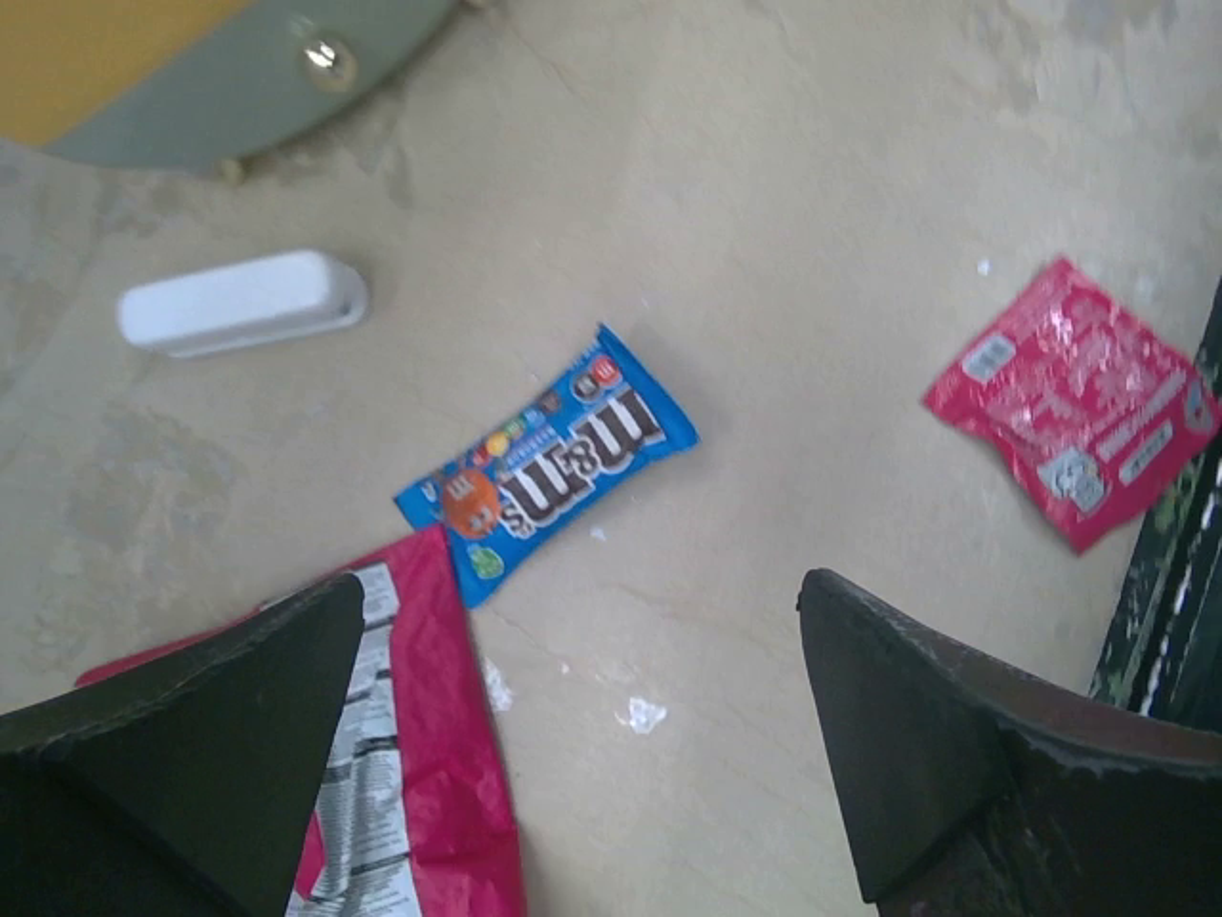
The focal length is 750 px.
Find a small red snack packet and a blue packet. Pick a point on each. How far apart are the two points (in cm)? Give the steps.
Small red snack packet: at (1093, 409), depth ≈ 31.3 cm
Blue packet: at (604, 421), depth ≈ 32.0 cm
Gap across the image ≈ 20.8 cm
Depth gap = 32.0 − 31.3 = 0.7 cm
Straight-line distance = √(gap across the image² + depth gap²) = √(20.8² + 0.7²) = 20.8 cm
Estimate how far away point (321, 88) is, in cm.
31.4
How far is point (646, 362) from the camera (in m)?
0.346
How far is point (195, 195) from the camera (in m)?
0.374
